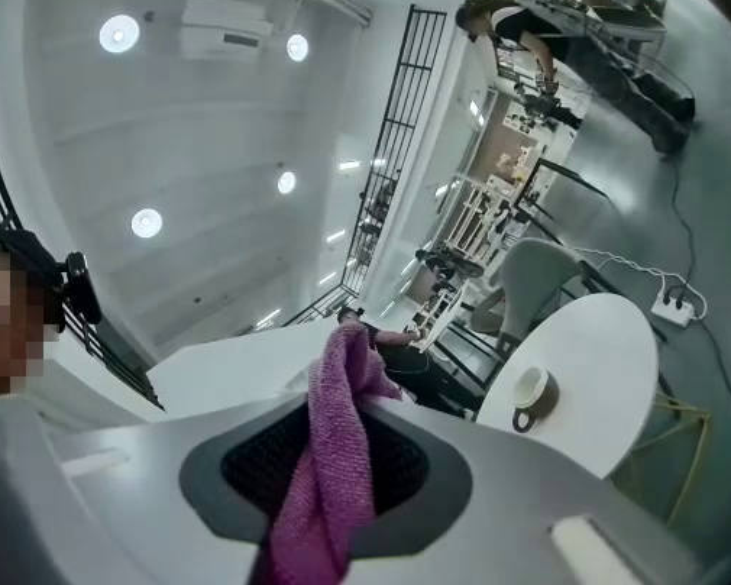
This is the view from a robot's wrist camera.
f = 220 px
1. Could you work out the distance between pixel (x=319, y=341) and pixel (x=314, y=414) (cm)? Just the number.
397.9
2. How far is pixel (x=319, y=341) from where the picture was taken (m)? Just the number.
3.887
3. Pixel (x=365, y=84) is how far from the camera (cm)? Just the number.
358.1
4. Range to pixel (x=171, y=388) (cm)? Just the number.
225.7
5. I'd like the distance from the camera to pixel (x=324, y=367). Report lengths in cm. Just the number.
9.3
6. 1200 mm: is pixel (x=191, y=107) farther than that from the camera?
yes
